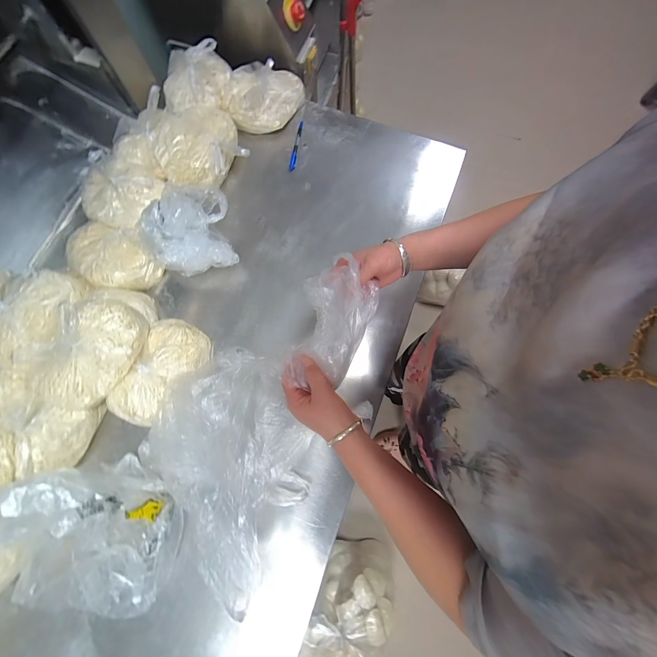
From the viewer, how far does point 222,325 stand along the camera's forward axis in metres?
0.640

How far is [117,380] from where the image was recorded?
20.56 inches

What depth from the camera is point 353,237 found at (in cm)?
69.7

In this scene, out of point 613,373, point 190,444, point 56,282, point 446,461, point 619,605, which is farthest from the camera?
point 56,282

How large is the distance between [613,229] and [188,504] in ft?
1.995

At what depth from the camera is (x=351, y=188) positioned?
28.19 inches

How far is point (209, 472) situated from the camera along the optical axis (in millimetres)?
502

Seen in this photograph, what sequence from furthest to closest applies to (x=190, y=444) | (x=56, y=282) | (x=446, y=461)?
(x=56, y=282), (x=190, y=444), (x=446, y=461)

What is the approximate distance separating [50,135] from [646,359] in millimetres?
1078

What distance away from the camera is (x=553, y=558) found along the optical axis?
164mm

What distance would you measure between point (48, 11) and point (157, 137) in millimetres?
255

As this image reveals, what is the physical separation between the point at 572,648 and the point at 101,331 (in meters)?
0.654

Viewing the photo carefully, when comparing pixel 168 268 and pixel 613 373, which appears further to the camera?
pixel 168 268

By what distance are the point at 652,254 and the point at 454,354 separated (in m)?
0.144

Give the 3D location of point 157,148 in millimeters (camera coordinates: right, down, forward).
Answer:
(-371, -390, 651)

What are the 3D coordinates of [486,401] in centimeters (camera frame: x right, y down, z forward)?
(12.7, 5.8, 24.1)

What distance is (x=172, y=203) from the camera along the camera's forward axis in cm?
61.4

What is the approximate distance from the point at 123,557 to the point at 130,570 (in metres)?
0.027

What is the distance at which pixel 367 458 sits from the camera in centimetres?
34.3

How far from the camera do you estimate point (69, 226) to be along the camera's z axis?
0.677 meters

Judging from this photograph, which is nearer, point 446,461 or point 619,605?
point 619,605

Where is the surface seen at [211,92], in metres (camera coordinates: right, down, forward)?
(-0.281, -0.565, 0.719)

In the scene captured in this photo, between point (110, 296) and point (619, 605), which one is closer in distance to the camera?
point (619, 605)
